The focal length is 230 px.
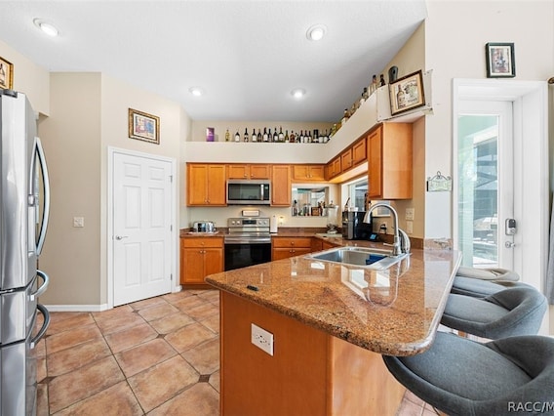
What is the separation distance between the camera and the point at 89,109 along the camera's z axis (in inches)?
108

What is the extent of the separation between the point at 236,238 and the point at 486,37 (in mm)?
3538

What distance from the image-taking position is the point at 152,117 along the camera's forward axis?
126 inches

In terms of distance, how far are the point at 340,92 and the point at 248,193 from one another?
2084 mm

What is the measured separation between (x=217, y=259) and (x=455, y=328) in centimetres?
309

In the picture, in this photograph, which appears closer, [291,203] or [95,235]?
[95,235]

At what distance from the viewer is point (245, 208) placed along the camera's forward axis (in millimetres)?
4197

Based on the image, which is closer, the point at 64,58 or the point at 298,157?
the point at 64,58

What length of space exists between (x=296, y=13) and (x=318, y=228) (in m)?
3.16

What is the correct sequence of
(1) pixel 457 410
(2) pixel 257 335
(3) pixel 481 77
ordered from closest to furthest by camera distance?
(1) pixel 457 410 < (2) pixel 257 335 < (3) pixel 481 77

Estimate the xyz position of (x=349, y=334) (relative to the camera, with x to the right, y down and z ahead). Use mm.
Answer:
(189, 330, 601)

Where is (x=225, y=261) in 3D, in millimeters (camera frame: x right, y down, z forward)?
(-808, 835, 3575)

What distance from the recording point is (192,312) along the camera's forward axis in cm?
271

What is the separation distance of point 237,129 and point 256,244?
2.22 m

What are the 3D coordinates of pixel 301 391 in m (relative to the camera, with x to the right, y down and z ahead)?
(0.09, 0.65, 0.81)

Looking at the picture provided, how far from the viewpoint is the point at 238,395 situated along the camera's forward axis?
1.05m

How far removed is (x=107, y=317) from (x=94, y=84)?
278 cm

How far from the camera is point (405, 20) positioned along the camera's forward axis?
6.50ft

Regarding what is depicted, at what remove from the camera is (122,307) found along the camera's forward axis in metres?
2.85

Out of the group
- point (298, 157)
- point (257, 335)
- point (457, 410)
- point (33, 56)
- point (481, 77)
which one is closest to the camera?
point (457, 410)

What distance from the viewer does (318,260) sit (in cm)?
153

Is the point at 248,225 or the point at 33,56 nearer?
the point at 33,56

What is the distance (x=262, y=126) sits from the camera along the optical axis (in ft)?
14.3
